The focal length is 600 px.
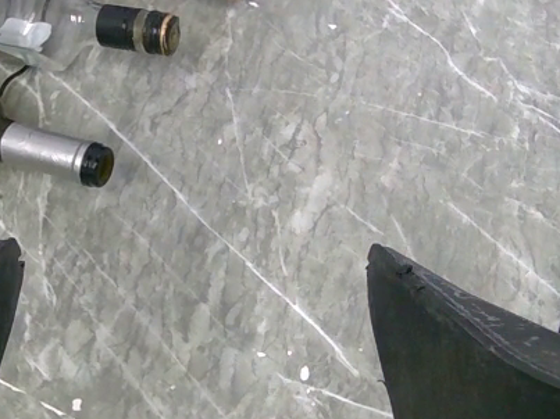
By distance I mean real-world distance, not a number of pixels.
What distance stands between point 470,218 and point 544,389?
0.359 m

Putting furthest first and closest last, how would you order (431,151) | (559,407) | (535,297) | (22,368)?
(431,151)
(535,297)
(22,368)
(559,407)

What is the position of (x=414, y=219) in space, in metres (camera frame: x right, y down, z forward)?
(0.090, 0.007, 0.418)

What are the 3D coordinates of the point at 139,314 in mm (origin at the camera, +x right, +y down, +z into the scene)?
(-92, 69, 388)

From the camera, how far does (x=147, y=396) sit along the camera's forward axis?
0.369m

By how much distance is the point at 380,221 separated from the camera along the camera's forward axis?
1.367 feet

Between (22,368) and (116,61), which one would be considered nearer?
(22,368)

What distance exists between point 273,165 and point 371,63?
11.6 cm

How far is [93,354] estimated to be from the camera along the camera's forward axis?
0.377 meters

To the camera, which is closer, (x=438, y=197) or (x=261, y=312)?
(x=261, y=312)

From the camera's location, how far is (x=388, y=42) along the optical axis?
47.3cm

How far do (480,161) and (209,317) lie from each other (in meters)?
0.217

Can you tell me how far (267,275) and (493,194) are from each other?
6.51 inches

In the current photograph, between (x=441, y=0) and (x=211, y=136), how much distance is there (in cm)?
21.8

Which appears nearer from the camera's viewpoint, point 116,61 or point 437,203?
point 437,203

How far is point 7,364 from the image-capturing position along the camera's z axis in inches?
14.66

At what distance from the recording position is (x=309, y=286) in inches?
15.69

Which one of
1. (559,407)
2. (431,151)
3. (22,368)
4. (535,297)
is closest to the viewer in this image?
(559,407)

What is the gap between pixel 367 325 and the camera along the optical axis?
390 mm

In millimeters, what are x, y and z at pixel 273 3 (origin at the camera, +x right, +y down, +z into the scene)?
(-6, -168, 486)

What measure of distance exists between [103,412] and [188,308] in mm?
82

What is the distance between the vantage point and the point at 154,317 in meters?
0.387

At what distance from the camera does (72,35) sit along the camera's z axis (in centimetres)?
40.4
